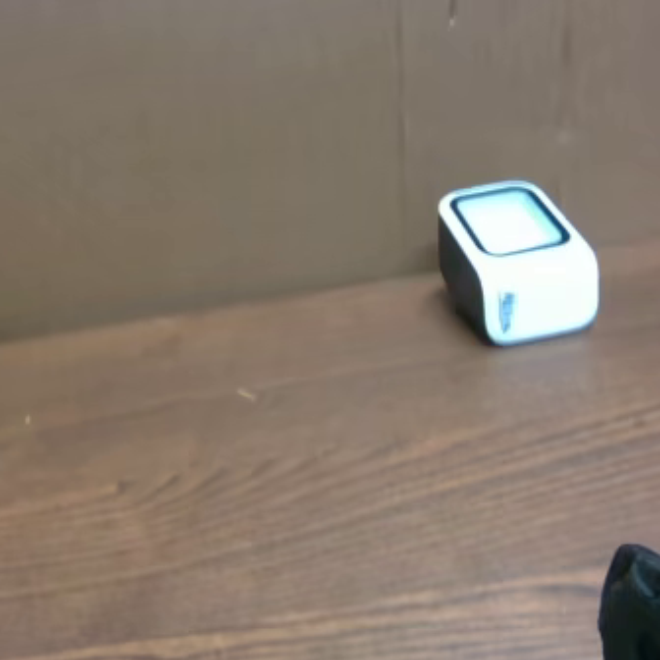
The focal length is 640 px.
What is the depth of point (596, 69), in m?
0.551
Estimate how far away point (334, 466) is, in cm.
39.3
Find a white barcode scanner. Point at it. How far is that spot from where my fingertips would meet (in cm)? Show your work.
Where the fingertips would meet: pixel (247, 581), depth ≈ 9.5 cm
White barcode scanner: pixel (515, 254), depth ≈ 47.1 cm
Forward = object depth - fingertip depth = 47.1 - 9.5 = 37.6 cm
Right of the fingertips ≈ 19.5 cm
Down from the fingertips ≈ -10.9 cm
Straight-line distance = √(forward² + right² + down²) = √(37.6² + 19.5² + (-10.9)²) = 43.7 cm
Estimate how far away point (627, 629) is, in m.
0.079
